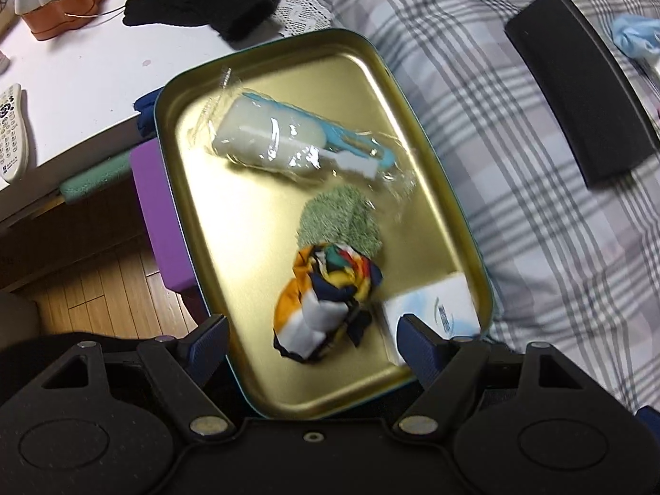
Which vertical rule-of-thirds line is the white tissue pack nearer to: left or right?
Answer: Right.
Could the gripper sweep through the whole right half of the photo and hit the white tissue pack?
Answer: Yes.
